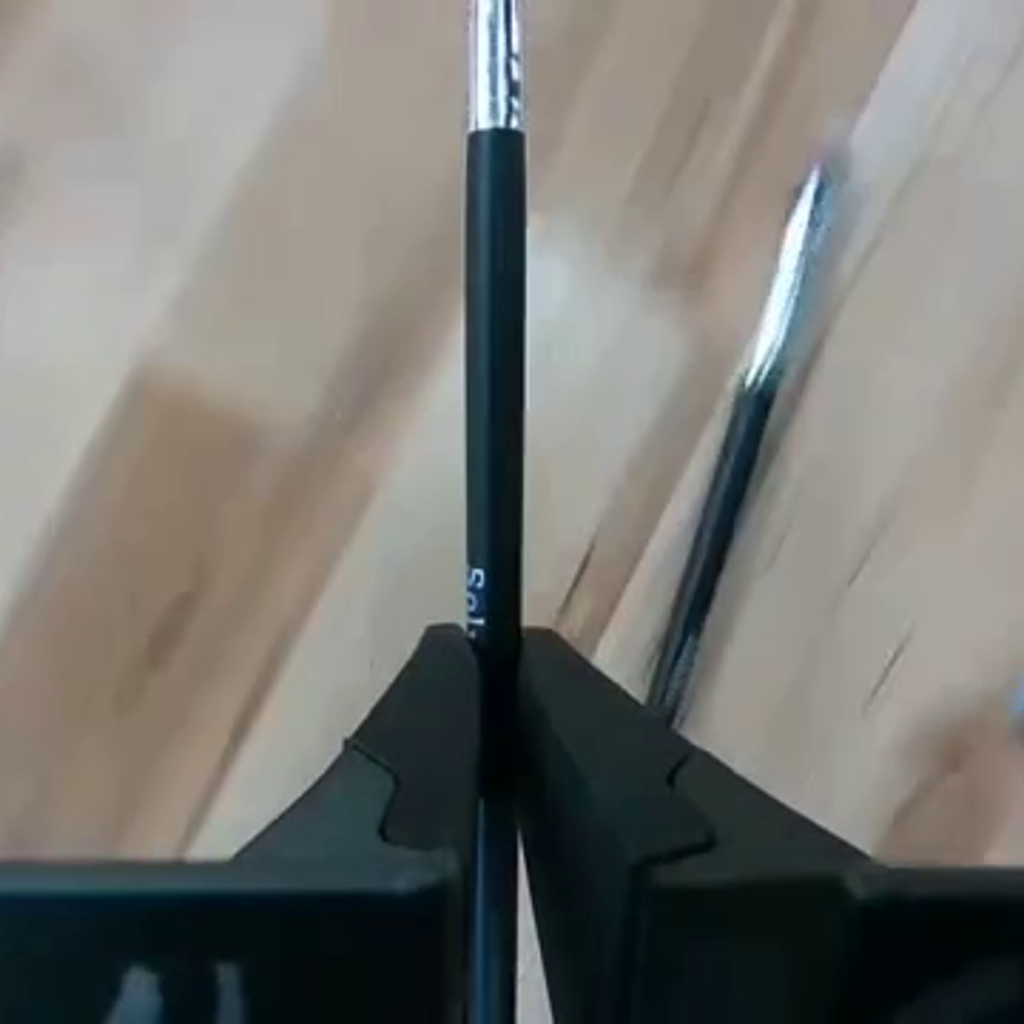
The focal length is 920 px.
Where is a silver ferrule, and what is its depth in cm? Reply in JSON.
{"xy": [777, 325], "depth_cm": 15.3}
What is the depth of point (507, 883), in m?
0.095
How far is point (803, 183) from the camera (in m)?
0.154
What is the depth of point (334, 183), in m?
0.151
